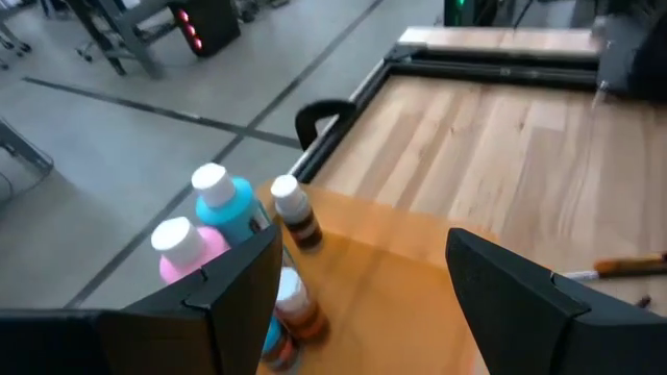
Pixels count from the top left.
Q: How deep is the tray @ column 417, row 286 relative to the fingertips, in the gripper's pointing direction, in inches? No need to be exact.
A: 7 in
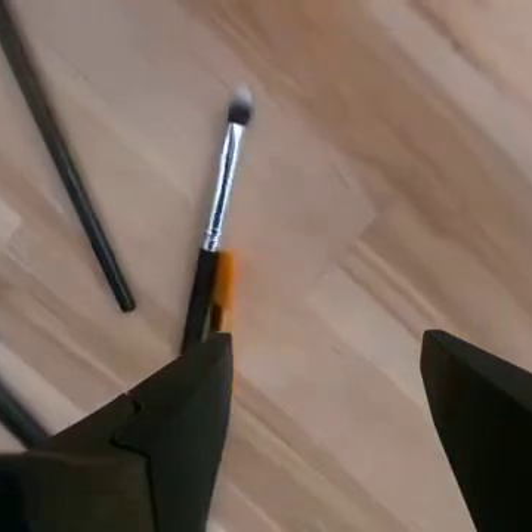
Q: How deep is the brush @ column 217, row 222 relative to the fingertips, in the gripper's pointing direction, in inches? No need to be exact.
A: 2 in
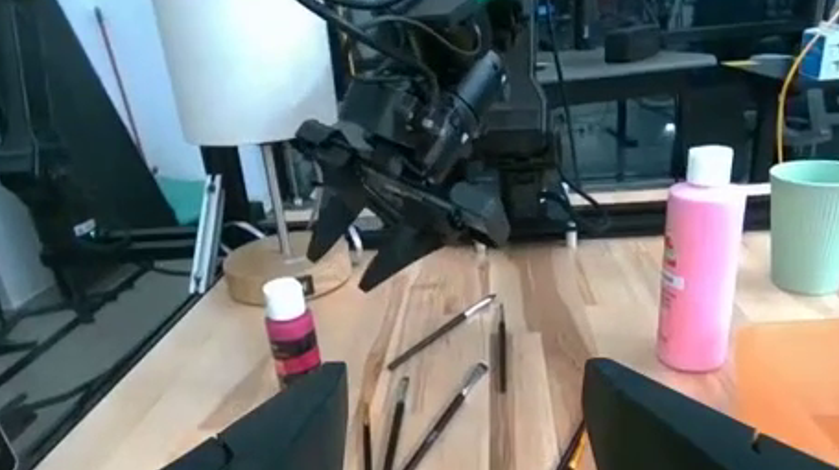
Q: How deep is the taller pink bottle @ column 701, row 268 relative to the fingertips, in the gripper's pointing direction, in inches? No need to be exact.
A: 12 in
